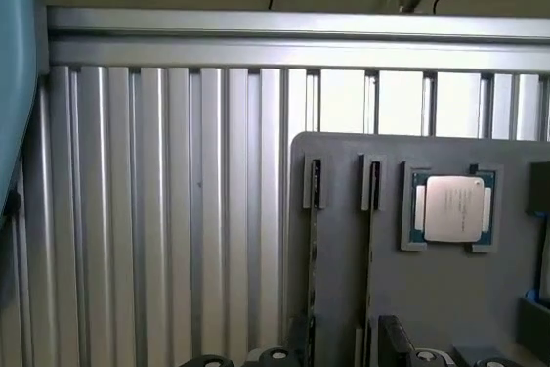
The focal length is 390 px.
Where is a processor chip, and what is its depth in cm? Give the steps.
Position in the image: (454, 197)
Edge pixels: (454, 176), (454, 242)
Apparent span = 242 − 176 = 66 px
Actual span ≈ 4.2 cm
Distance = focal length × actual span / apparent span = 390 × 4.2 / 66 = 24.8 cm
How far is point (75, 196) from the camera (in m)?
0.263
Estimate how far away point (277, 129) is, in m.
0.261
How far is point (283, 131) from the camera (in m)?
0.261
